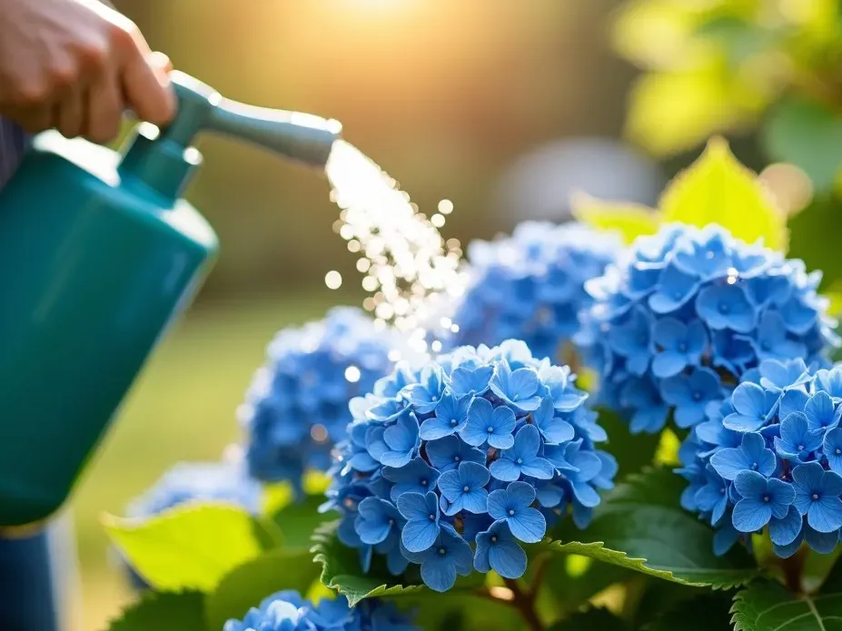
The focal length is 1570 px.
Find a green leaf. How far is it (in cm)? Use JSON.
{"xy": [655, 535], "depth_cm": 94.4}
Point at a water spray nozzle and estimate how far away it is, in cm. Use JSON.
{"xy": [224, 119], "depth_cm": 102.5}
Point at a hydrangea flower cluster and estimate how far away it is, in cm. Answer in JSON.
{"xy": [468, 463], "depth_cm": 85.4}
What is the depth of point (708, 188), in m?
1.178
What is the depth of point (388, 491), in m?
0.883
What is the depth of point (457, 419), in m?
0.866
